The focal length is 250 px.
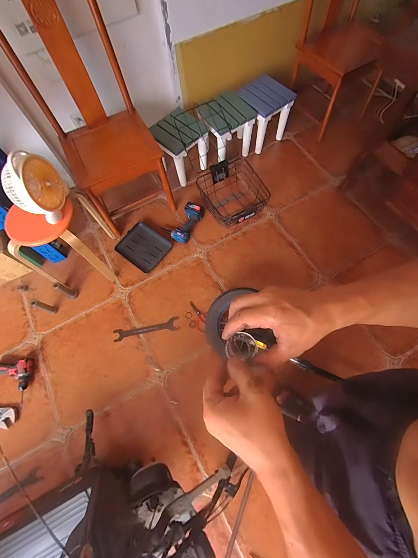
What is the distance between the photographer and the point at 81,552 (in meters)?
0.488

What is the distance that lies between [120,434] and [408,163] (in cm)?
171.0

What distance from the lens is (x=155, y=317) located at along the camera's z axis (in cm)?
127.8

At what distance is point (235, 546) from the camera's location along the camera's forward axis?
946 mm

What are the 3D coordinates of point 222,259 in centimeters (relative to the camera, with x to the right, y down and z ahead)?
(7.4, -10.9, 137.3)

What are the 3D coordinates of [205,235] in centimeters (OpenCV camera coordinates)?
(-2.3, -25.5, 144.7)

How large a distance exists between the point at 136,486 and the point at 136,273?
0.922m

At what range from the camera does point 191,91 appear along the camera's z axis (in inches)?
65.65

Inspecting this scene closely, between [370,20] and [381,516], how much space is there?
2180mm

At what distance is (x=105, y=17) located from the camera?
1081 millimetres

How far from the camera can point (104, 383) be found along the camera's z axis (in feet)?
3.850

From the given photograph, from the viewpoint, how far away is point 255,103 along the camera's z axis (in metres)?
1.387

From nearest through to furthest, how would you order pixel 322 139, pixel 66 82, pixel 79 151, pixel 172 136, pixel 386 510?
pixel 386 510 → pixel 66 82 → pixel 79 151 → pixel 172 136 → pixel 322 139

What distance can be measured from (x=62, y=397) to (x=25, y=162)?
99.7 centimetres

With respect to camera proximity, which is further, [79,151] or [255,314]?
[79,151]

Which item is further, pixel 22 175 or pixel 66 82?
pixel 66 82

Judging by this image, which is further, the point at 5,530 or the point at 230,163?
the point at 230,163

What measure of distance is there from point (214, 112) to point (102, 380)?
149.9 cm

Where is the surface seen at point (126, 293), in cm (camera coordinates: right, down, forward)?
(-44.5, 7.8, 133.8)

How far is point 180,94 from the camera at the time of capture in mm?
1503

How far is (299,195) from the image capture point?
1.517 meters

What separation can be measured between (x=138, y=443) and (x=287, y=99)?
6.114 ft

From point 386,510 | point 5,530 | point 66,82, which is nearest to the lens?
point 386,510
